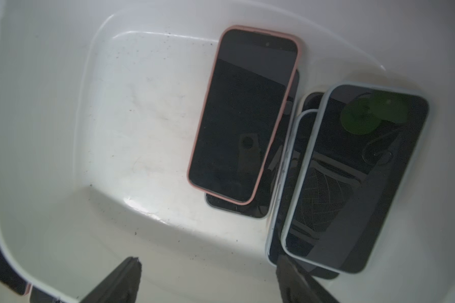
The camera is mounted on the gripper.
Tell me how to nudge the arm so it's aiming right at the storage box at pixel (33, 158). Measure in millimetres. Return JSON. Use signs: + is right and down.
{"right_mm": -168, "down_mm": -16}
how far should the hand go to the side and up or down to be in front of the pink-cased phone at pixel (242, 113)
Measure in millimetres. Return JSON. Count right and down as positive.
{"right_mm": 28, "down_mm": -54}
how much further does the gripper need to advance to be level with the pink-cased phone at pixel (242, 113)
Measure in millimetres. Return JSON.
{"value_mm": 88}
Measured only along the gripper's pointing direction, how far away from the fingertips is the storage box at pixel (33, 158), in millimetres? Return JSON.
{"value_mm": 82}
